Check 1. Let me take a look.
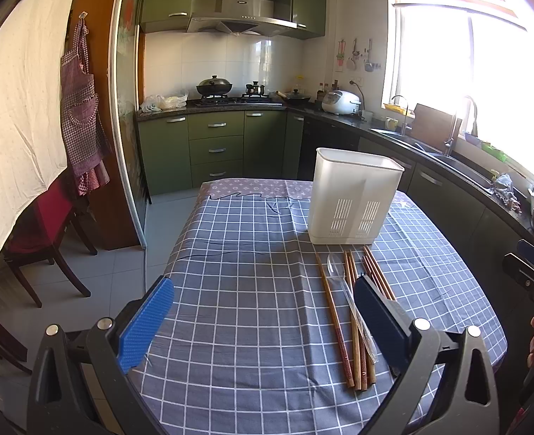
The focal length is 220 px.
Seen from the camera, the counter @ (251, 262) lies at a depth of 0.34 m.
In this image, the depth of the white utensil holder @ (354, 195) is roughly 0.32 m.
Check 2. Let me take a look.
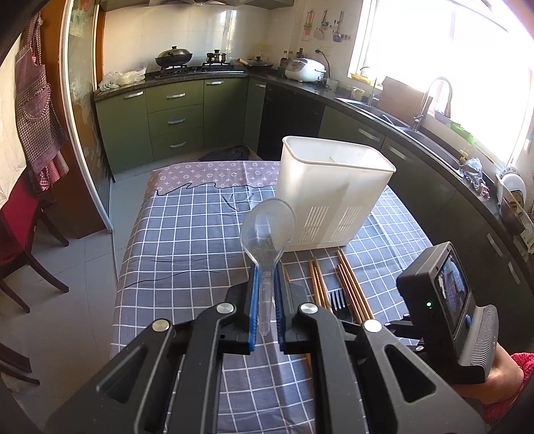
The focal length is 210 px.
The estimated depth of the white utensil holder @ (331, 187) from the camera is 0.22 m.
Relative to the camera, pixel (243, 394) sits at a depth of 0.16 m.
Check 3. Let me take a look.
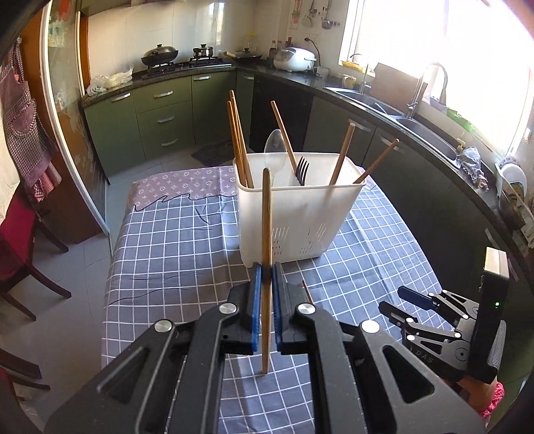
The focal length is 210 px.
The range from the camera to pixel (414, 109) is 0.85 m.
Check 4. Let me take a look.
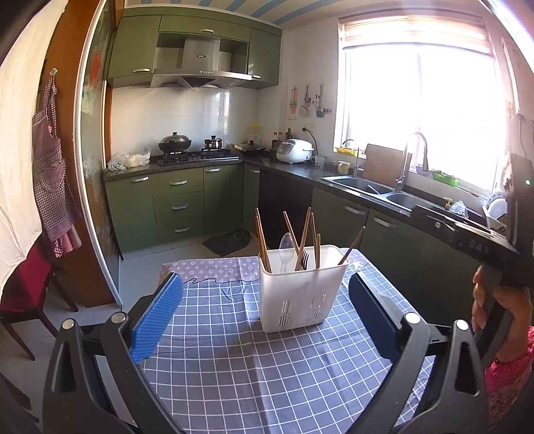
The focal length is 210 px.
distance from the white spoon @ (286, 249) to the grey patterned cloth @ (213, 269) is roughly 0.27 m
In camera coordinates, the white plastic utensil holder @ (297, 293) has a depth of 0.31 m.
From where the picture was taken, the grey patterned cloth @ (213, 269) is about 0.53 m away.
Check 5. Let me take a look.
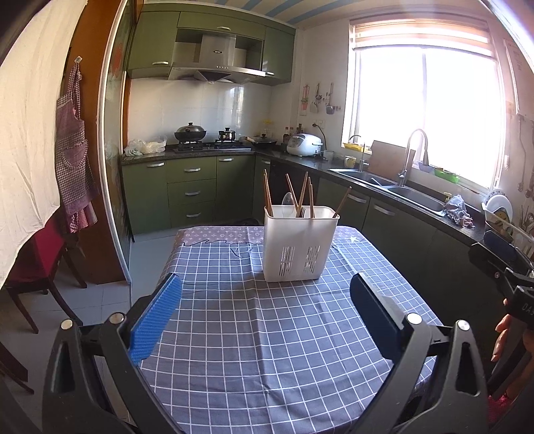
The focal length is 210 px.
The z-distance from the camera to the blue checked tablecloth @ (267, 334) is 0.31 m.
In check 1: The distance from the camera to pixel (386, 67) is 1.26 m.
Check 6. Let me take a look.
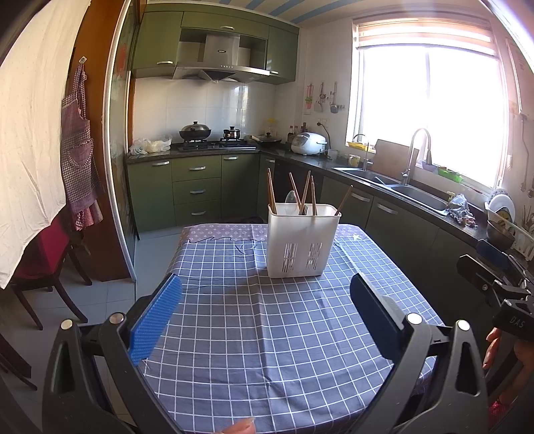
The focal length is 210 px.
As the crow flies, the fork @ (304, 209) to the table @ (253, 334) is 0.27 m.
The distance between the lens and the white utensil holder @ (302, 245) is 0.42 m.
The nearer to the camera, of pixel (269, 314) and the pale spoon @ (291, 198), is pixel (269, 314).
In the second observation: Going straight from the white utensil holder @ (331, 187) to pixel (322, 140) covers 0.07 m.
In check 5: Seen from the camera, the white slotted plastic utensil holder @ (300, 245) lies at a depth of 0.40 m.
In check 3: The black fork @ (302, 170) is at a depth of 0.23 m.
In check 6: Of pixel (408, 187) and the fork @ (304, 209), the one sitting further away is pixel (408, 187).
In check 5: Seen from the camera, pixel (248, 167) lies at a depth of 2.01 m.
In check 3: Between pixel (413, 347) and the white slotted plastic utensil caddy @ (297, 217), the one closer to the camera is pixel (413, 347).
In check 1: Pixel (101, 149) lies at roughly 0.88 m from the camera.
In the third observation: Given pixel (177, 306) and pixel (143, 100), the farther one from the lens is pixel (143, 100).
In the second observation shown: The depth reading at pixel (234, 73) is 1.38 m.
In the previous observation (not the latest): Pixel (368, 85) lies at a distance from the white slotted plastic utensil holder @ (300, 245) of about 1.81 m.
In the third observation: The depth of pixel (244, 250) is 0.27 m.
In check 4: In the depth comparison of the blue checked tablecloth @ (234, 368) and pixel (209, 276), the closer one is the blue checked tablecloth @ (234, 368).
